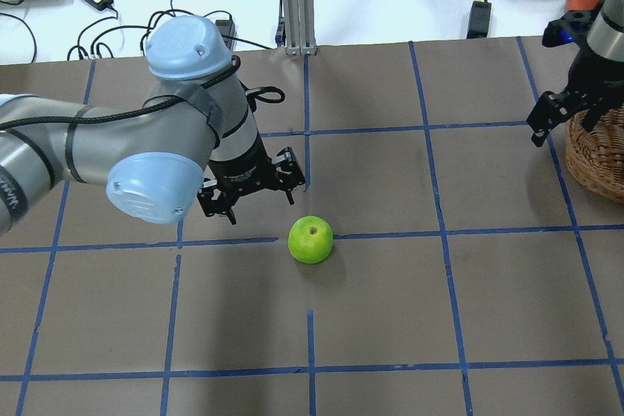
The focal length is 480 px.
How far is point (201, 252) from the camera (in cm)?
88.4
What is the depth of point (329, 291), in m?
0.84
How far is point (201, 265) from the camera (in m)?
0.87
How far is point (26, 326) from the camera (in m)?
0.84
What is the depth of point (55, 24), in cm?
127.8
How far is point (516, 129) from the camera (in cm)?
95.3
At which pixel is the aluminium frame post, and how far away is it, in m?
(299, 21), 0.987 m
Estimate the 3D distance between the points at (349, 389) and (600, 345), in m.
0.41
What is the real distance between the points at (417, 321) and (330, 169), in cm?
34.0
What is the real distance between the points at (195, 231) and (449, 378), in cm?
51.6
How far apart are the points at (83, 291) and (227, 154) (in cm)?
47.8
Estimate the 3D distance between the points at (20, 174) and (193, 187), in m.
0.14
